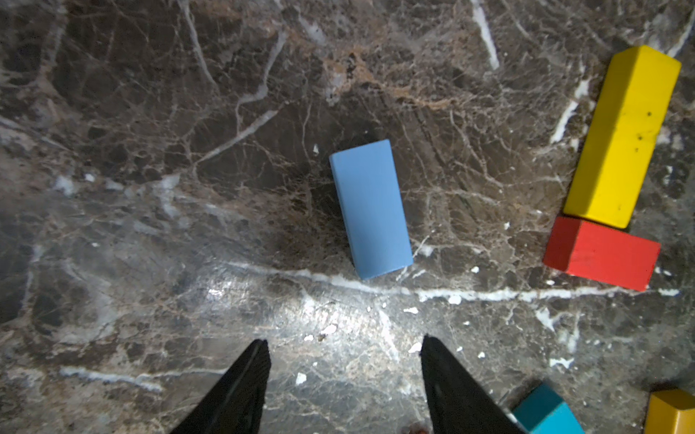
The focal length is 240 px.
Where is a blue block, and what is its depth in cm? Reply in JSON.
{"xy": [363, 166], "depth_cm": 11.5}
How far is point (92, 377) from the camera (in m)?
0.122
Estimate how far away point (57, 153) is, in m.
0.109
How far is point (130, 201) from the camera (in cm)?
11.6
